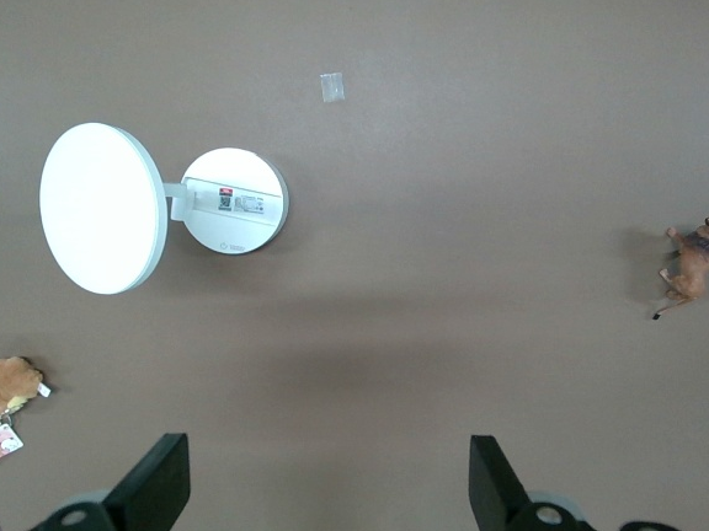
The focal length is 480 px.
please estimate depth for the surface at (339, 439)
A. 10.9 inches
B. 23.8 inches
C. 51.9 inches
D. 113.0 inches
B. 23.8 inches
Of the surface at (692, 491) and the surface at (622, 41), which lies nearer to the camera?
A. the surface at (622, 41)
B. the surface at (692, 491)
A. the surface at (622, 41)
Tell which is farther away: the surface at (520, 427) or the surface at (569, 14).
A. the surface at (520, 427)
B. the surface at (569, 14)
A. the surface at (520, 427)
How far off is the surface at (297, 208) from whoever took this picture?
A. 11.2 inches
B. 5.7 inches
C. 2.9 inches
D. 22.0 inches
D. 22.0 inches
